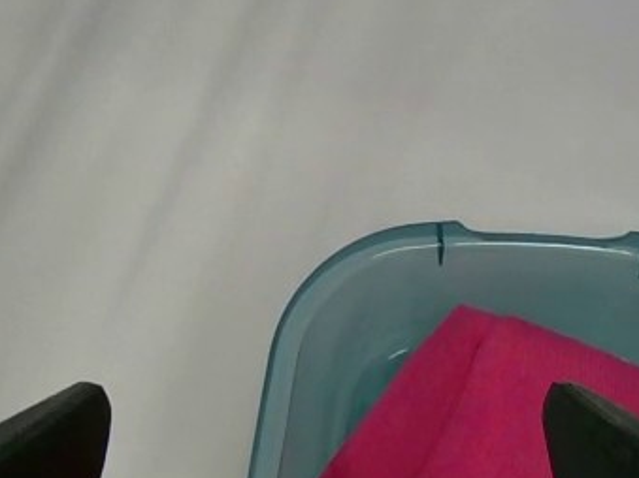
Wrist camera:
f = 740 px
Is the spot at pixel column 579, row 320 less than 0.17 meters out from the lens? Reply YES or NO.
NO.

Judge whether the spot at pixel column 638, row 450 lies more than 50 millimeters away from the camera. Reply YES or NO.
YES.

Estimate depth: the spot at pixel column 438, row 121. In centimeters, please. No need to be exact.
49 centimeters.

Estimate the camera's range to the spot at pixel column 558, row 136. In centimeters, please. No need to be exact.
48 centimeters.

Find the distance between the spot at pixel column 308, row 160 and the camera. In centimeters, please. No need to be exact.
49 centimeters.

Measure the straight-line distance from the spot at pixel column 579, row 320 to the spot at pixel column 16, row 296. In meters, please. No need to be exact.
0.34 meters.

